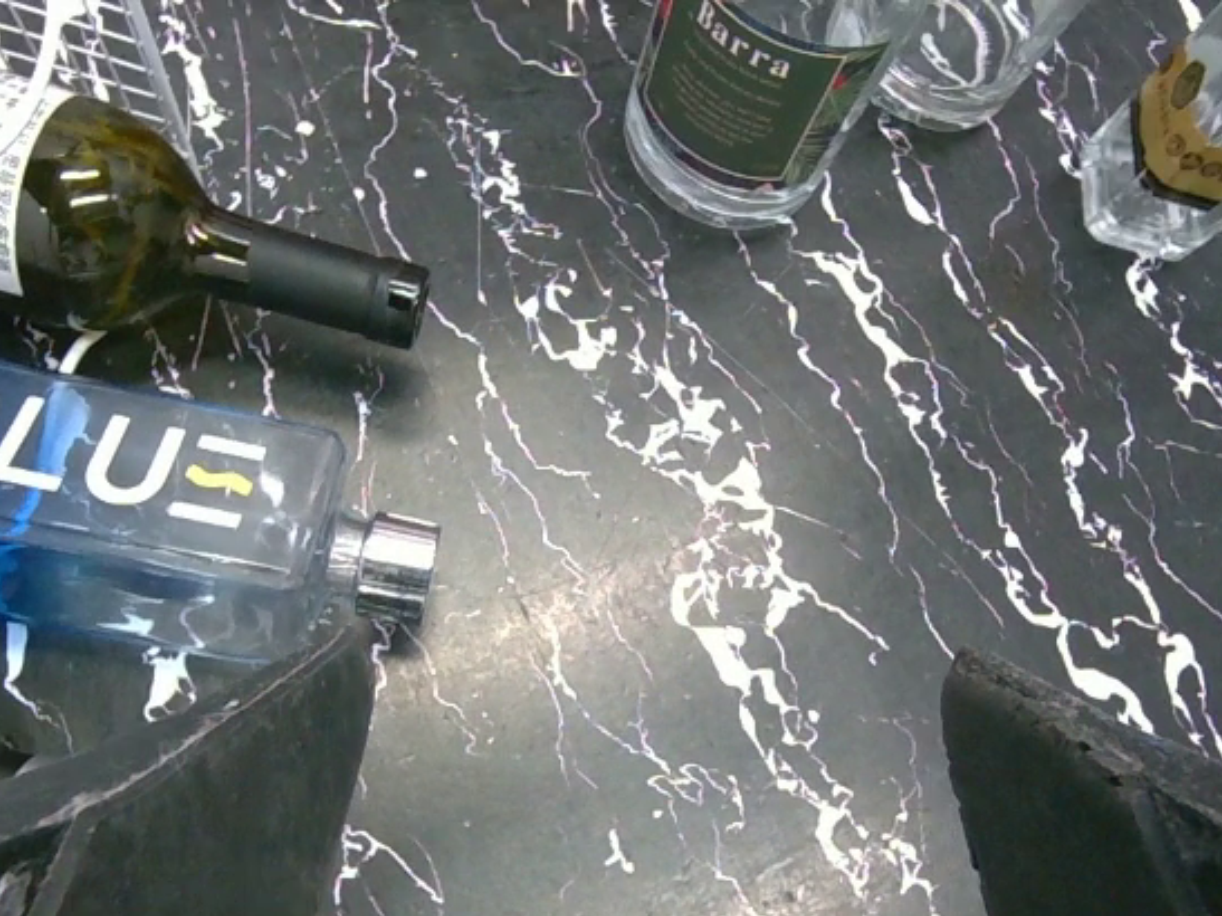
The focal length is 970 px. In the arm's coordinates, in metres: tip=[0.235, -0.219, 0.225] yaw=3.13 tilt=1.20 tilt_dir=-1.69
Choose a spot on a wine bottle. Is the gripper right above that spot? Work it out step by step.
Wine bottle: pixel (86, 229)
Spot straight below the gripper: (506, 770)
Offset right in the image ~ -0.144 m
Offset up in the image ~ 0.155 m
Image right, in the arm's axes = (cos(yaw), sin(yaw)) = (cos(3.13), sin(3.13)) = (-1.000, 0.012)
Image up, in the arm's axes = (-sin(yaw), cos(yaw)) = (-0.012, -1.000)
Move = offset right * image right + offset up * image up = -0.144 * (-1.000, 0.012) + 0.155 * (-0.012, -1.000) = (0.142, -0.157) m
New position = tip + move = (0.235, -0.219) + (0.142, -0.157) = (0.377, -0.376) m
Length of the move = sqrt(0.142**2 + (-0.157)**2) = 0.212 m
Lined up (within 0.02 m)? 0.212 >= 0.02, so no
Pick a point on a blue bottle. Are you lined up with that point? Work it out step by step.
Blue bottle: pixel (65, 503)
Spot straight below the gripper: (506, 770)
Offset right in the image ~ -0.131 m
Offset up in the image ~ 0.062 m
Image right, in the arm's axes = (cos(yaw), sin(yaw)) = (cos(3.13), sin(3.13)) = (-1.000, 0.012)
Image up, in the arm's axes = (-sin(yaw), cos(yaw)) = (-0.012, -1.000)
Move = offset right * image right + offset up * image up = -0.131 * (-1.000, 0.012) + 0.062 * (-0.012, -1.000) = (0.130, -0.064) m
New position = tip + move = (0.235, -0.219) + (0.130, -0.064) = (0.365, -0.283) m
Length of the move = sqrt(0.130**2 + (-0.064)**2) = 0.145 m
Lined up (within 0.02 m)? 0.145 >= 0.02, so no
